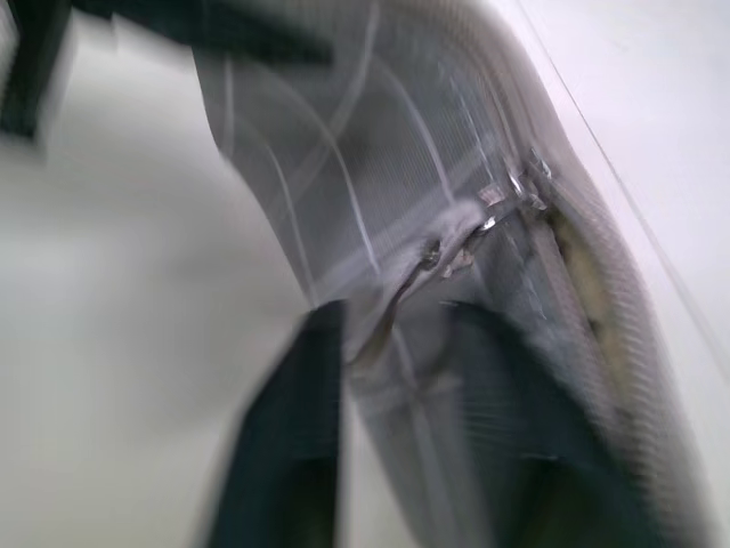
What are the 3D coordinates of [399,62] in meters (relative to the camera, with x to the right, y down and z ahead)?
(0.009, -0.048, 0.101)

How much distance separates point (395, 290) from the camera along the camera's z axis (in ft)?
0.309

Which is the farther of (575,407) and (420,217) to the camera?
(420,217)

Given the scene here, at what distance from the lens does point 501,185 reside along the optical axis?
87 mm

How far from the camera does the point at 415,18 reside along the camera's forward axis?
91 mm

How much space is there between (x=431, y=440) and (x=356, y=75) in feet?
0.297

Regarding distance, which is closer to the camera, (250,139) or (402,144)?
(402,144)

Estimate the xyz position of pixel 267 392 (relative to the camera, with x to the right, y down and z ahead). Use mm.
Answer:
(-14, 18, 70)

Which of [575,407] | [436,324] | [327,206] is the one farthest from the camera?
[327,206]

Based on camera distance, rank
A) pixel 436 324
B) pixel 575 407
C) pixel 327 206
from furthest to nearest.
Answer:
pixel 327 206 > pixel 436 324 > pixel 575 407

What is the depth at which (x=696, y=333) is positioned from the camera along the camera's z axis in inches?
8.38

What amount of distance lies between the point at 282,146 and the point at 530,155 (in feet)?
0.289

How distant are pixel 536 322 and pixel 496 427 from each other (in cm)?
2.4

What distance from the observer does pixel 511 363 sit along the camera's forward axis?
7.2 centimetres

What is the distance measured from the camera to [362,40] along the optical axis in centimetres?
10.4

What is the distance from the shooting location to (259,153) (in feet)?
0.531

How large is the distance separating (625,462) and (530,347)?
0.070 ft

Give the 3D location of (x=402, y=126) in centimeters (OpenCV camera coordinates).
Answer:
(1.0, -3.6, 10.8)

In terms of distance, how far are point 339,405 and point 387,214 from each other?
6.3 centimetres

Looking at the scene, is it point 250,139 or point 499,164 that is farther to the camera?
point 250,139

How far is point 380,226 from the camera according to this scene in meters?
0.120

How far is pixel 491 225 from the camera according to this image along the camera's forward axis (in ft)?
0.284
